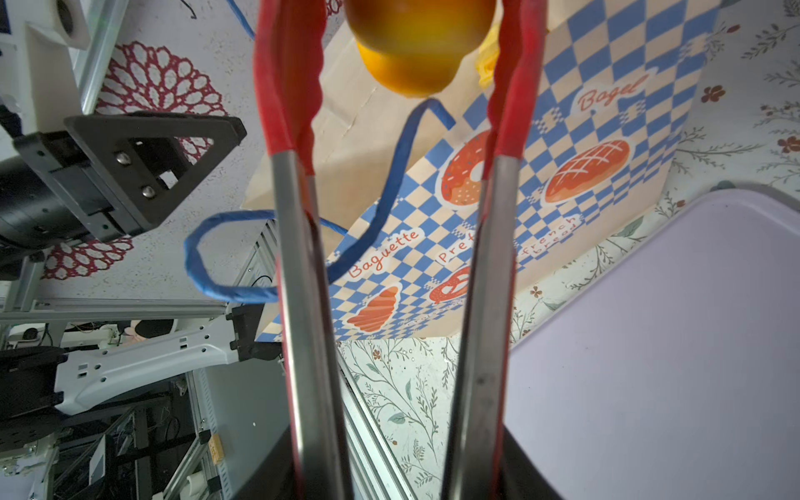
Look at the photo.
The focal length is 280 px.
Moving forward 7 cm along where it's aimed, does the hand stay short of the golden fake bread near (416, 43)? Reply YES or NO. NO
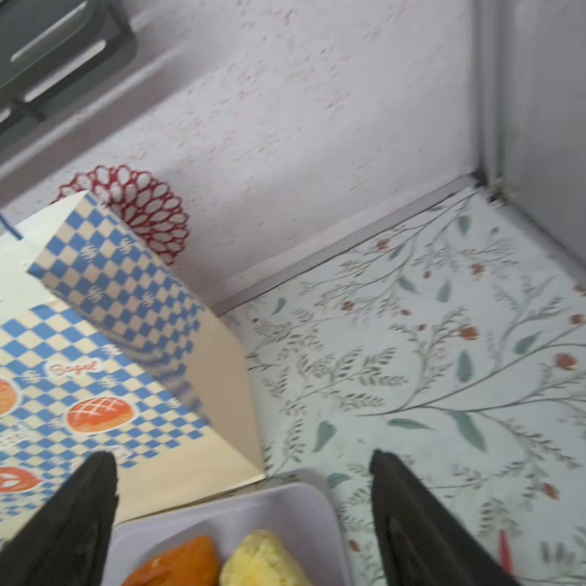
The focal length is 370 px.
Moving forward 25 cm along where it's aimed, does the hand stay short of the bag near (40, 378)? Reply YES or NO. NO
